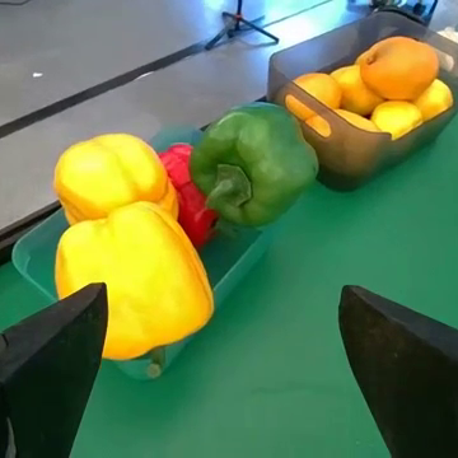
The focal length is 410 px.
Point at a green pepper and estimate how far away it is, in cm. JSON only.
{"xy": [252, 163], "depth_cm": 24.8}
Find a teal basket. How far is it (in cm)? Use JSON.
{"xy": [222, 252], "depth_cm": 34.9}
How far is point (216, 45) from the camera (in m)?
2.096
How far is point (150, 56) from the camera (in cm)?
202.6
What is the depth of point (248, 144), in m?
0.247
